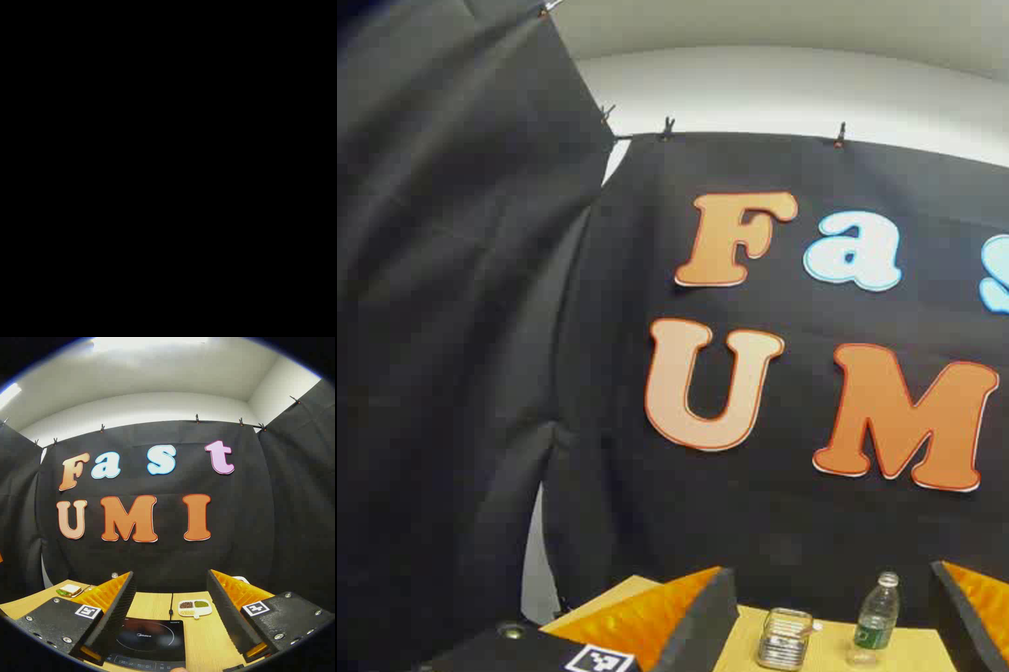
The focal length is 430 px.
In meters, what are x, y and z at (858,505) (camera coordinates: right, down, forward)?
(0.369, 0.413, 0.766)

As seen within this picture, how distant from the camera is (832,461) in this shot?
0.811 m

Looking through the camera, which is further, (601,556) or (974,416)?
(601,556)

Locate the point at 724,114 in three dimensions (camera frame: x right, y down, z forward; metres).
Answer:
(0.140, -1.181, 1.750)

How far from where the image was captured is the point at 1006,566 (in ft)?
1.896

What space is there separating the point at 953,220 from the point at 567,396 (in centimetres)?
107.8

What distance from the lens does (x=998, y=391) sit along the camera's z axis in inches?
27.35

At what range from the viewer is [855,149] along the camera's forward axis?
985 millimetres

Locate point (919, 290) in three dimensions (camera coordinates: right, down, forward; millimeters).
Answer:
(542, -127, 822)

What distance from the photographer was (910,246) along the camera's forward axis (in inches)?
33.61

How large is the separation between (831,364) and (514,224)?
0.866 m

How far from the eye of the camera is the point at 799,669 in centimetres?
46.4

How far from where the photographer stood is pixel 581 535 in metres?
0.963

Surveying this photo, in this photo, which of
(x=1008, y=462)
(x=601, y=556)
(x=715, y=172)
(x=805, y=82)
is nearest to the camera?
(x=1008, y=462)

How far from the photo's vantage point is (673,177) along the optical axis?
46.36 inches

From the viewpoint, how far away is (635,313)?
108.8 centimetres

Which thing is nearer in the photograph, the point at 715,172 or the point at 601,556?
the point at 601,556

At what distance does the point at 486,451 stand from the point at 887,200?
118.2 centimetres

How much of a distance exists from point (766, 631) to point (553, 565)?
0.607 meters

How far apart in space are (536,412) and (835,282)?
80.3 centimetres

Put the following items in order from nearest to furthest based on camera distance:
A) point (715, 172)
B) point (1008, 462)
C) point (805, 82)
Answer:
1. point (1008, 462)
2. point (715, 172)
3. point (805, 82)

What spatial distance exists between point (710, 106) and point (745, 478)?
186.2 cm
